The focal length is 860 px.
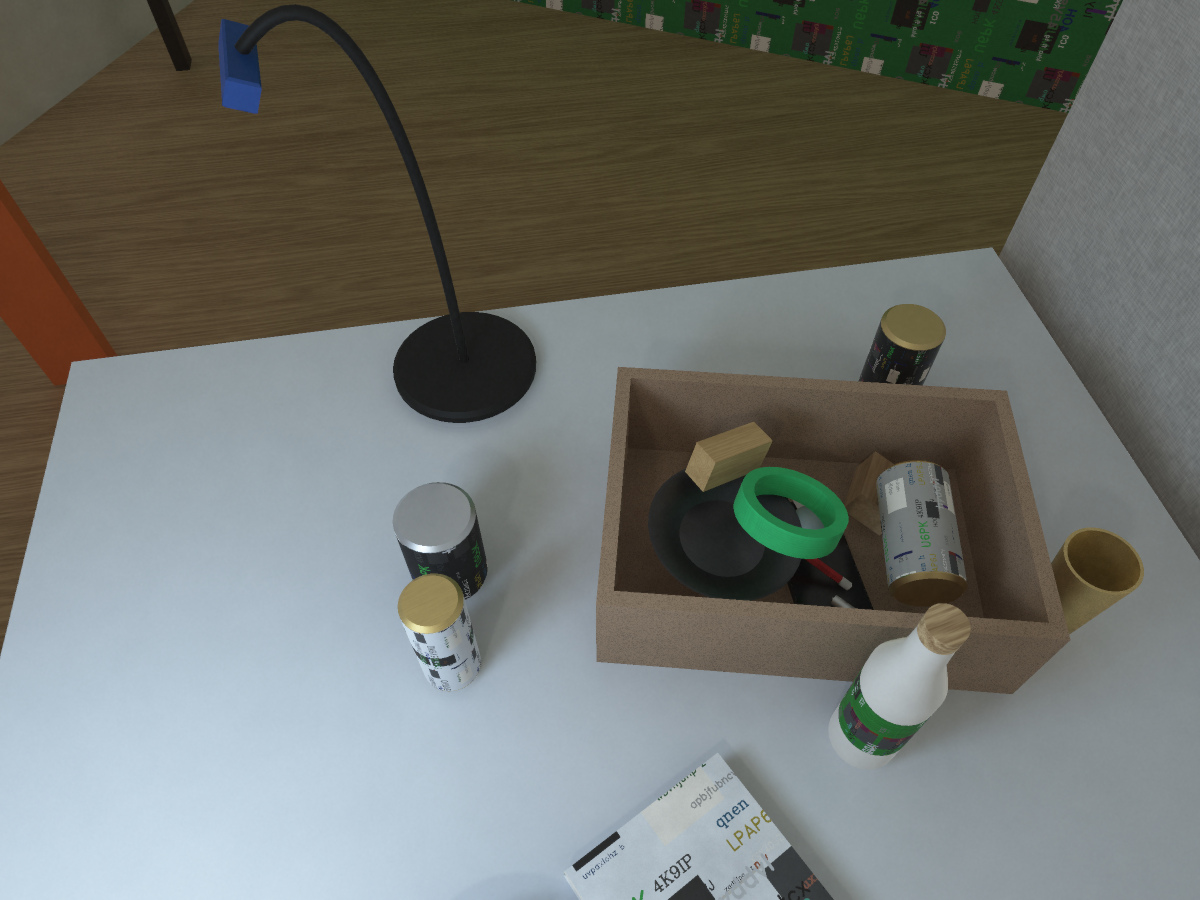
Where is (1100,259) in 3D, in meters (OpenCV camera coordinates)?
(0.570, -0.217, 0.985)

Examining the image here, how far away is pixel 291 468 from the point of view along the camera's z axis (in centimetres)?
93.4

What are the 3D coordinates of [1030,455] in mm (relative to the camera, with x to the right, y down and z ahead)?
(470, 6, 944)

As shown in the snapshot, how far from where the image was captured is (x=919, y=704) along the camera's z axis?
0.629 m

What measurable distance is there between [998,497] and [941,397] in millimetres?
108

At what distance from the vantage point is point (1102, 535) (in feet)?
2.494

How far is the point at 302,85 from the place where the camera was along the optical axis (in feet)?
9.279

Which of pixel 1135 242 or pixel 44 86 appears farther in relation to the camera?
pixel 44 86

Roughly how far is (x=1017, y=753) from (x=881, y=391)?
346mm

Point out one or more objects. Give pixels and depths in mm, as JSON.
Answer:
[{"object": "can", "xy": [440, 631], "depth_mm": 684}]

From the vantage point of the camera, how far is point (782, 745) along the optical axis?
29.90 inches

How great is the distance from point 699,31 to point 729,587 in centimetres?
272.1

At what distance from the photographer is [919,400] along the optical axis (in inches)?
33.22

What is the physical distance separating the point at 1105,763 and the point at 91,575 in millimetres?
961

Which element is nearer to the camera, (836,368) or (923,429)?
(923,429)

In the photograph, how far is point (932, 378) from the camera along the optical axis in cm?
101.0

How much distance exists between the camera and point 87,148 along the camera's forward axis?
2.627 meters

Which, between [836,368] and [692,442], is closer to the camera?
[692,442]
